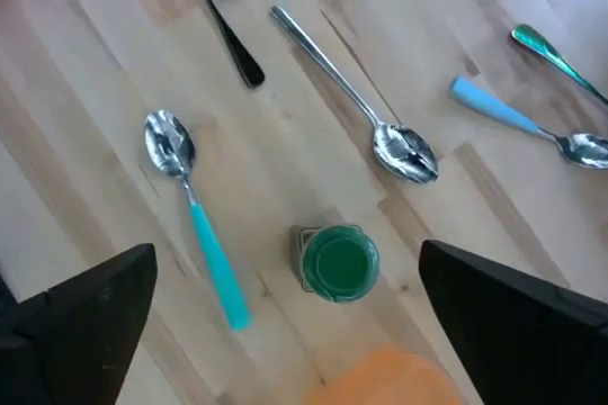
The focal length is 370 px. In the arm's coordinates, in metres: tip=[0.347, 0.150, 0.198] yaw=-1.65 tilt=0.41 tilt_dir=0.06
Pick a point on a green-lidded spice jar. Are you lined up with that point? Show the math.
Green-lidded spice jar: pixel (336, 257)
Going straight down, the gripper lands at: (289, 233)
Offset right in the picture ≈ 0.026 m
Offset up in the picture ≈ -0.009 m
Picture right, in the arm's axes = (cos(yaw), sin(yaw)) = (cos(-1.65), sin(-1.65)) = (-0.079, -0.997)
Picture up, in the arm's axes = (-sin(yaw), cos(yaw)) = (0.997, -0.079)
Move = offset right × picture right + offset up × picture up = 0.026 × (-0.079, -0.997) + (-0.009) × (0.997, -0.079) = (-0.011, -0.025) m
New position = tip + move = (0.347, 0.150) + (-0.011, -0.025) = (0.336, 0.125) m
Distance to move = √((-0.011)² + (-0.025)²) = 0.027 m
Lined up (within 0.02 m)? 0.027 ≥ 0.02, so no
